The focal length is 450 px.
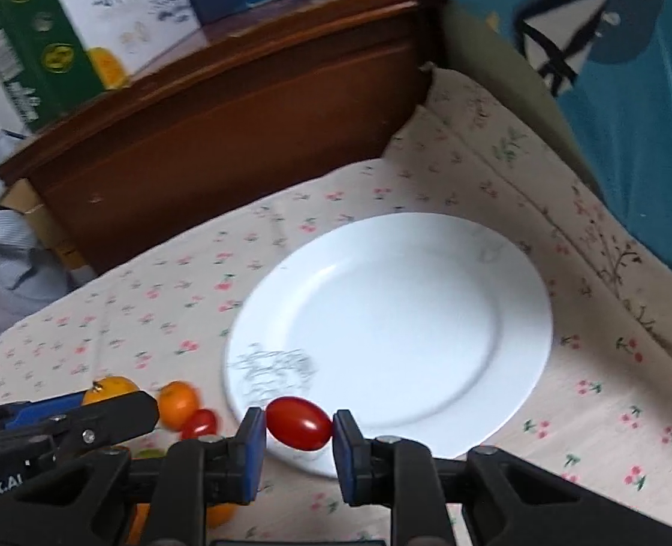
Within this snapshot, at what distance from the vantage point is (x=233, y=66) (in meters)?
0.356

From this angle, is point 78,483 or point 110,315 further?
point 110,315

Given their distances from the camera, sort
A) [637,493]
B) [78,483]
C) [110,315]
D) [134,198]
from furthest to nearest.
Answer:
1. [134,198]
2. [110,315]
3. [637,493]
4. [78,483]

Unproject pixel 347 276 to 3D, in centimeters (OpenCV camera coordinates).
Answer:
(0.8, 0.2, 31.7)

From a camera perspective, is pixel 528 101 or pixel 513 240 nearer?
pixel 528 101

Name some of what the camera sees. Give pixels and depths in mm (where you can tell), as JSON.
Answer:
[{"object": "cardboard box", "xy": [39, 222]}, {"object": "oval red cherry tomato", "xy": [300, 423], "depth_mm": 139}]

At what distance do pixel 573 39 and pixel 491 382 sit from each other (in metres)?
0.176

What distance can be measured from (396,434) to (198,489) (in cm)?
15.5

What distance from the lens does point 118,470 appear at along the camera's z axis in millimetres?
75

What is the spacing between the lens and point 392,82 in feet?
1.284

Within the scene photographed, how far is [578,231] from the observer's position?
225mm

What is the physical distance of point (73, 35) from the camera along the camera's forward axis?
0.309 meters

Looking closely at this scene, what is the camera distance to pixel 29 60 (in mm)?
315

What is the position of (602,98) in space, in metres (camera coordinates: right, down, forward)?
(0.119, -0.080, 0.163)

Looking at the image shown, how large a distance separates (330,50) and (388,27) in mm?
56

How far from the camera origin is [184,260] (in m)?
0.402

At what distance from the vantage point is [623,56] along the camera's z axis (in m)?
0.136

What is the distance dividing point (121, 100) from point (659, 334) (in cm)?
43.9
